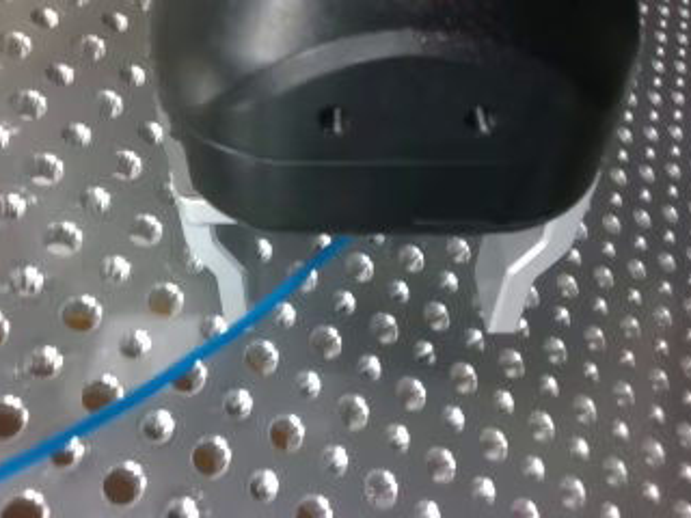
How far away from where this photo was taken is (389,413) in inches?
6.96

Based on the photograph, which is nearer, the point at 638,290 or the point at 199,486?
the point at 199,486

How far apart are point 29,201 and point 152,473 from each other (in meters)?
0.072

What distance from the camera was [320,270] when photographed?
18.8 cm

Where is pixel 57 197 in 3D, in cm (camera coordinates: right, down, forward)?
(-7.2, -1.5, 16.3)

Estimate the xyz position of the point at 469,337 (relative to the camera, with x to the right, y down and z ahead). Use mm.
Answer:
(38, 24, 204)

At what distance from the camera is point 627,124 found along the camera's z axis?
30.1cm

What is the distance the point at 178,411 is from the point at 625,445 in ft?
0.467

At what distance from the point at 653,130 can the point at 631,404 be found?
14.8cm

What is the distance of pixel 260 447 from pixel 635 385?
0.137m

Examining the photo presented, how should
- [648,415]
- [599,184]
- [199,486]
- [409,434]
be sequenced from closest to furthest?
[199,486] < [409,434] < [648,415] < [599,184]

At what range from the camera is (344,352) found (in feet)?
0.588

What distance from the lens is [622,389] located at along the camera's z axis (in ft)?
0.725

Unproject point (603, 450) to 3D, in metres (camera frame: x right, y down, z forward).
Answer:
(0.080, 0.059, 0.205)

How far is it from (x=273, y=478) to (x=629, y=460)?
11.9cm

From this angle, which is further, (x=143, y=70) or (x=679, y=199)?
(x=679, y=199)

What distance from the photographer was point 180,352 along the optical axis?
15.8cm

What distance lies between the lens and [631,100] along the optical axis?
312 millimetres

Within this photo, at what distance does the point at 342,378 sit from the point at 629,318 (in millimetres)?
122

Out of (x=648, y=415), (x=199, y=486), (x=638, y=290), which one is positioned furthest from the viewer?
(x=638, y=290)

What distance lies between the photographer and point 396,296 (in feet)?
0.658

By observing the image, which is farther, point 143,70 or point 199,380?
point 143,70

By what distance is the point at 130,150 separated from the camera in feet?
0.586
